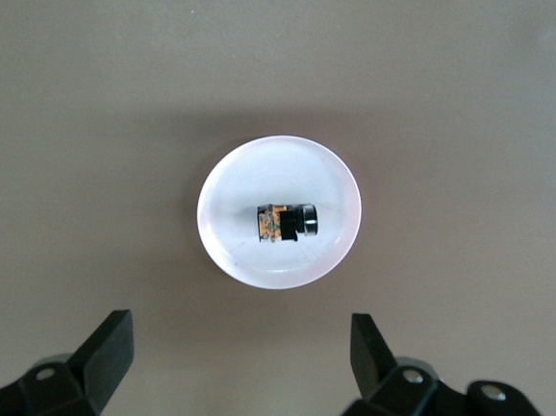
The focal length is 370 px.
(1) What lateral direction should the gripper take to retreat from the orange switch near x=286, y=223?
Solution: left
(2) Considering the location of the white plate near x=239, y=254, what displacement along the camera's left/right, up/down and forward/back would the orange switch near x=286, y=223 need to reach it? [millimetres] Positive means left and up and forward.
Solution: [+55, -40, +38]
